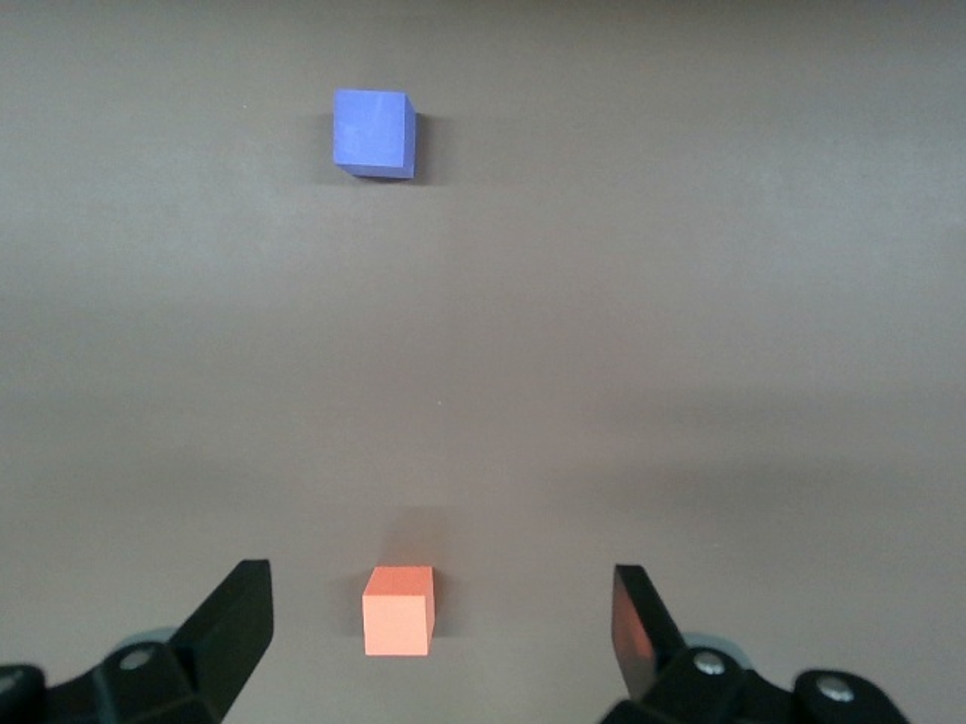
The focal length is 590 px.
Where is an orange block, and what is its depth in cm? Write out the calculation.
Position in the image: (397, 599)
Opposite edges: (398, 567), (398, 655)
Apparent size = 655 − 567 = 88 px
True size ≈ 8.2 cm
Distance = focal length × true size / apparent size = 590 × 8.2 / 88 = 55.0 cm
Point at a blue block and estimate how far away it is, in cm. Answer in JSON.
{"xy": [373, 128], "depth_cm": 48.4}
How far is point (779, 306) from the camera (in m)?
0.560
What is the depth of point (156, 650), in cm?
11.0
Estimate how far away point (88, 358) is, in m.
0.577
